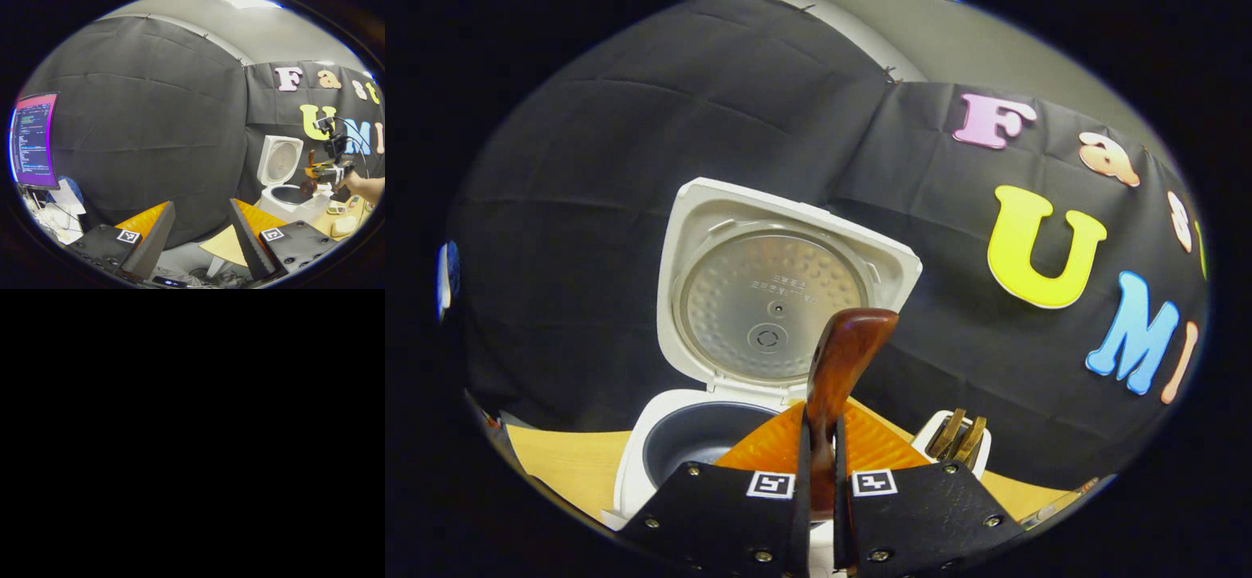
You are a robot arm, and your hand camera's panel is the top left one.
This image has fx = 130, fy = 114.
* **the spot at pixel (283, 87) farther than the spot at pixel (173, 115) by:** 5.7 in
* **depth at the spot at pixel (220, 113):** 40.1 in
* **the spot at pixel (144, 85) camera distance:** 23.9 in
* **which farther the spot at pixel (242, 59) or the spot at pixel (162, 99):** the spot at pixel (242, 59)
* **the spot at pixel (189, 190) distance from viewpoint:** 34.8 in
